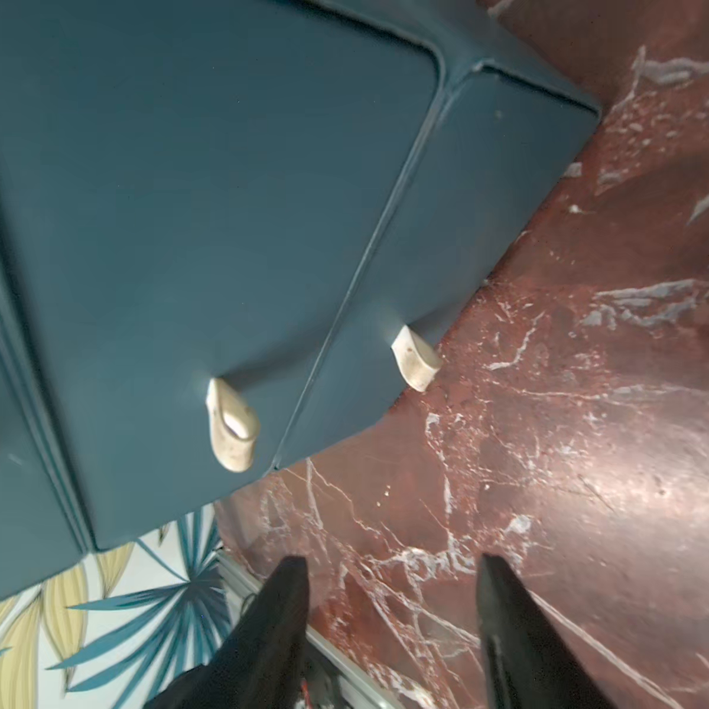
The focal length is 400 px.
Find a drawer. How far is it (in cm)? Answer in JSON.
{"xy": [196, 139], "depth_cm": 6.1}
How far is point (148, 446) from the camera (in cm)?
11.7
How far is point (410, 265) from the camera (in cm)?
12.6
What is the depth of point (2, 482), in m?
0.093
